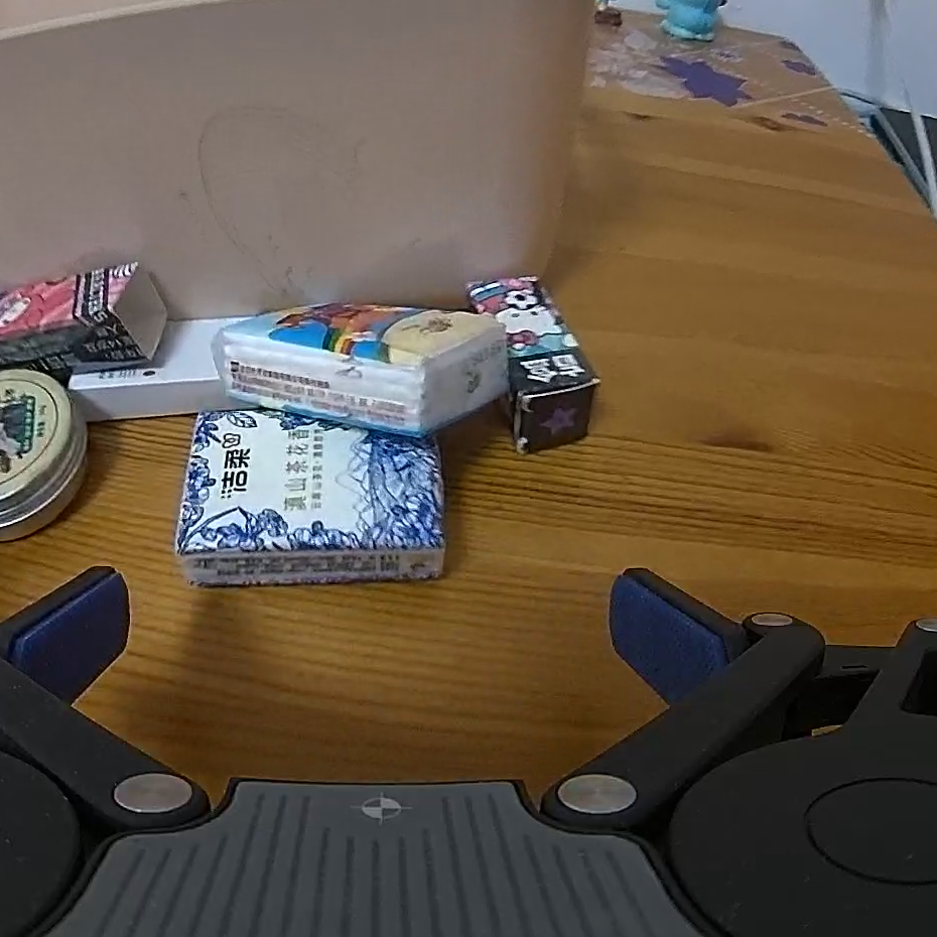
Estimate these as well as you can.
(1) Please say whether the blue-and-white tissue pack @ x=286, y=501 is too wide for gripper fingers that open to 9 centimetres. Yes or no?
Solution: no
(2) Without touching the camera, which way should the blue-and-white tissue pack be moved sideways so that it's centred horizontally in the frame?
Solution: right
